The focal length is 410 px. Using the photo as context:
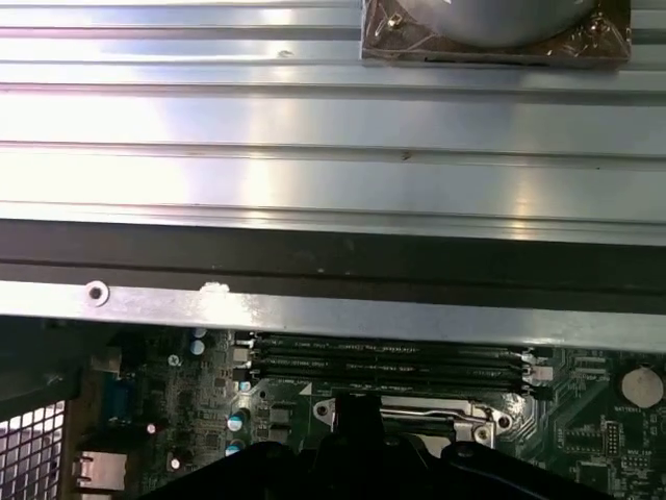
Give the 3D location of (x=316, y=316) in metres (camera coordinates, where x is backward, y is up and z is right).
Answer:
(-0.075, -0.011, -0.002)

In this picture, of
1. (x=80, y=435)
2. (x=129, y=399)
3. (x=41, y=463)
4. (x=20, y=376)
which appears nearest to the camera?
(x=20, y=376)

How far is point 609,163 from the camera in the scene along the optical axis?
7.8 cm

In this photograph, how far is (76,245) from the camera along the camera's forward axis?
8.0 centimetres

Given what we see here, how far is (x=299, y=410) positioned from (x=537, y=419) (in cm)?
12.4

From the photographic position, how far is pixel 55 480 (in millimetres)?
185

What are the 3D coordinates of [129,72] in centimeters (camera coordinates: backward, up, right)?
(-8.7, 3.9, -4.3)

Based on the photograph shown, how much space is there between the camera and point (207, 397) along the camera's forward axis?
0.222m

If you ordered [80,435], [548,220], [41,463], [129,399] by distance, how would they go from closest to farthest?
[548,220] < [41,463] < [80,435] < [129,399]

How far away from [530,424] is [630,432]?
0.050 meters

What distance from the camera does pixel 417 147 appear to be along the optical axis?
8.0cm

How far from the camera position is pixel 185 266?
78 millimetres

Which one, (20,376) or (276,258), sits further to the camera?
(20,376)

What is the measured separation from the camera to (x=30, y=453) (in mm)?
170

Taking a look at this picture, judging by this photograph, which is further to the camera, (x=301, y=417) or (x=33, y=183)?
(x=301, y=417)

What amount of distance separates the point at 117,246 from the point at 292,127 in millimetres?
41

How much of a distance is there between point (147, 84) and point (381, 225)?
0.057 metres

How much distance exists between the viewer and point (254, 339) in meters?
0.213

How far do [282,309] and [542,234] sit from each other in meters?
0.049

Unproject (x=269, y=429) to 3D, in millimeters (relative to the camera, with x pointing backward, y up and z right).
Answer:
(-218, -93, -33)

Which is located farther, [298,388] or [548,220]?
[298,388]

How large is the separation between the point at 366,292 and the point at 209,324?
29 mm

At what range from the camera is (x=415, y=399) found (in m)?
0.214
